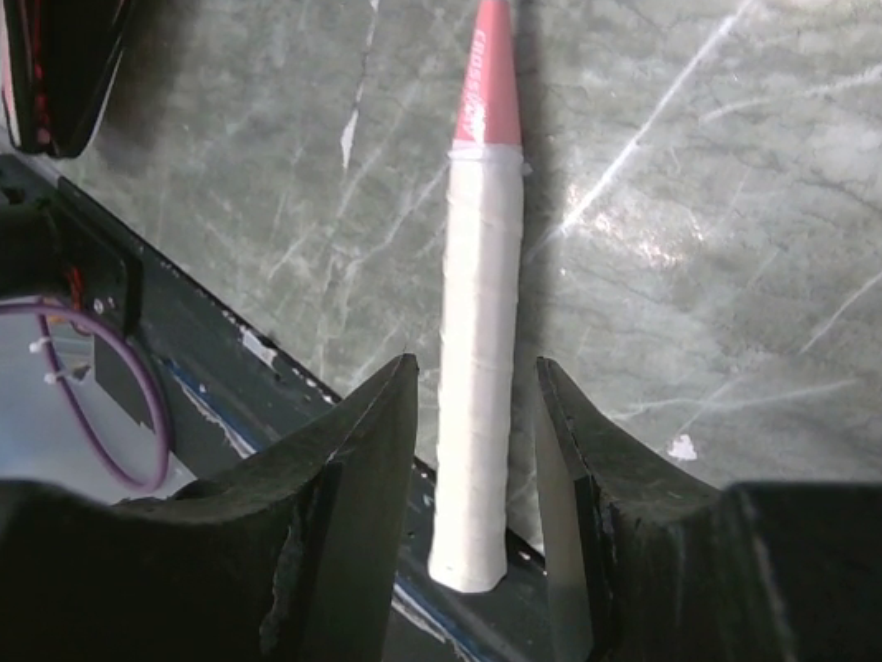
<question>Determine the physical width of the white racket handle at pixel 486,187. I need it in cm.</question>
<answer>2.5 cm</answer>
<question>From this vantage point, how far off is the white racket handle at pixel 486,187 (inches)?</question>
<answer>8.1 in</answer>
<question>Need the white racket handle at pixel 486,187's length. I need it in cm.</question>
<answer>15.9 cm</answer>
